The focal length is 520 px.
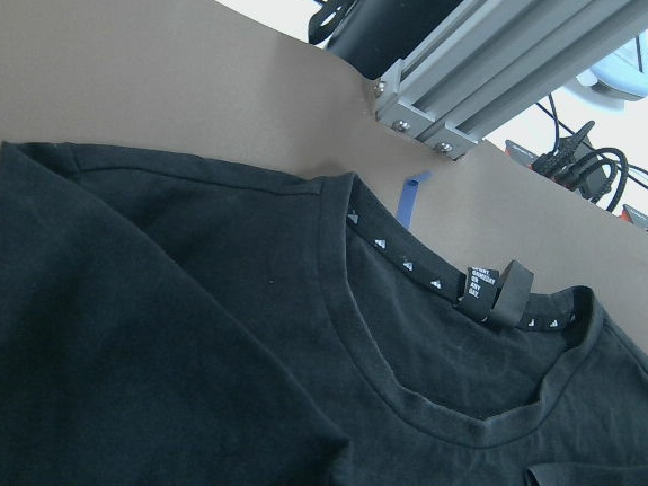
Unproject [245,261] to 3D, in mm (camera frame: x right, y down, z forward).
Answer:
(-38, 9, 249)

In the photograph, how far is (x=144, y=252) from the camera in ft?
0.72

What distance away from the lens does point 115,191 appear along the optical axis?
0.22 m

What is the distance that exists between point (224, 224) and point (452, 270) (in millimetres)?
139

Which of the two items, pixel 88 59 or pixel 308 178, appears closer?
pixel 88 59

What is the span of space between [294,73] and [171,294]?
0.15 m

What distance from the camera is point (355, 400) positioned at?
252 millimetres

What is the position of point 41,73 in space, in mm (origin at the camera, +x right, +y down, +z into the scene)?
(-128, -77, 235)

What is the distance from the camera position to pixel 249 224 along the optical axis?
10.05 inches

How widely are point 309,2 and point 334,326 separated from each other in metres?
0.35

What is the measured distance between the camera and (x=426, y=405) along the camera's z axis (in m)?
0.27

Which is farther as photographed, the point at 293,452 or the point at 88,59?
the point at 88,59

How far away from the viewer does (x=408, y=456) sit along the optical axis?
25.7cm

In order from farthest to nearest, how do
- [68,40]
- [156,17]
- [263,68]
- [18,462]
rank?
1. [263,68]
2. [156,17]
3. [68,40]
4. [18,462]

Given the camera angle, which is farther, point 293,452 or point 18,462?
point 293,452

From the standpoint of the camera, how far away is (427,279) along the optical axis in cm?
29.8

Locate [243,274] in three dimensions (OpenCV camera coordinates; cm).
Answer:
(-3.8, 1.5, 24.7)

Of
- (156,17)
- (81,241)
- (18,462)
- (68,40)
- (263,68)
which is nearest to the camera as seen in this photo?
(18,462)

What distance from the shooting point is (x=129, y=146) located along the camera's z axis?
0.800ft

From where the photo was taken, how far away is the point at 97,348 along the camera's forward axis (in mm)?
203

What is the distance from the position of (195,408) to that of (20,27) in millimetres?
189

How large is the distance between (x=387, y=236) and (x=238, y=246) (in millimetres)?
88

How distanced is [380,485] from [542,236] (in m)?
0.21
